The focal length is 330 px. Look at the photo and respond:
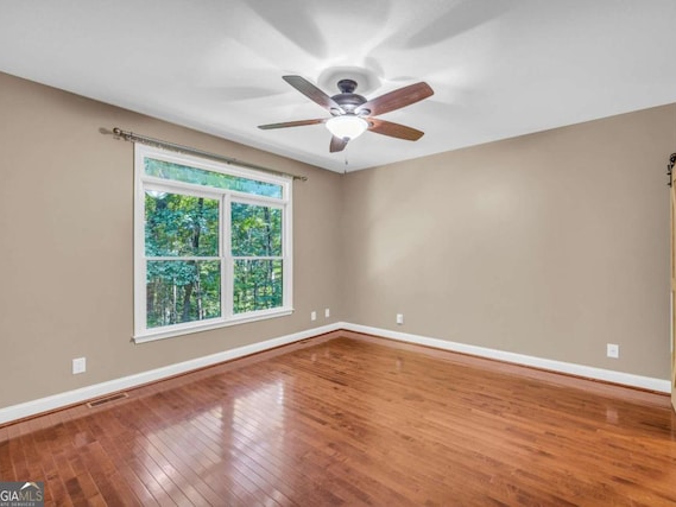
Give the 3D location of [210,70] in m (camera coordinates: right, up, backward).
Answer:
(-0.93, 1.35, -2.50)

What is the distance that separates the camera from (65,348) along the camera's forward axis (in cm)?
287

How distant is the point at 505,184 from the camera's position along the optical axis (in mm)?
3856

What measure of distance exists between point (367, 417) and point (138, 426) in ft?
5.64

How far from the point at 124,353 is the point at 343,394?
210 cm

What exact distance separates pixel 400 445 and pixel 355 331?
10.3 ft

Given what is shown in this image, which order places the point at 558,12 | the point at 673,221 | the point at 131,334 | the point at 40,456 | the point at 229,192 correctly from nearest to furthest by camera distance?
the point at 558,12
the point at 40,456
the point at 673,221
the point at 131,334
the point at 229,192

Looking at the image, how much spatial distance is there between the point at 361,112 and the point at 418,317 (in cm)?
307

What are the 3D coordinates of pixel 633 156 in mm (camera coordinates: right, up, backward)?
(2775, 912, -3043)

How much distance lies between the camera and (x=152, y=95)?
292cm

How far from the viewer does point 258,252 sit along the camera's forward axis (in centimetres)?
448

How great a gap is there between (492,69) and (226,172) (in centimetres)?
294

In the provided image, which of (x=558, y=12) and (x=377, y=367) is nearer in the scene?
(x=558, y=12)

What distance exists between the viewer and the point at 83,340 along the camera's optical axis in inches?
117

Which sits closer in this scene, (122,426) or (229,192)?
(122,426)

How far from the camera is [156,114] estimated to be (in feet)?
10.9

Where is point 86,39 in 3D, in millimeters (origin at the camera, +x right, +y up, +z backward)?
(-1578, 1344, -2154)

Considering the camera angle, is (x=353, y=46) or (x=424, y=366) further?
(x=424, y=366)

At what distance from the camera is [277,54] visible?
225 cm

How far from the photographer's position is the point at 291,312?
4777mm

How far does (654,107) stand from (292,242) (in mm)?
4135

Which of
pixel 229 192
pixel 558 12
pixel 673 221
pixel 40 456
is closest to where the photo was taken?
pixel 558 12

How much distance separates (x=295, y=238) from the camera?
485cm
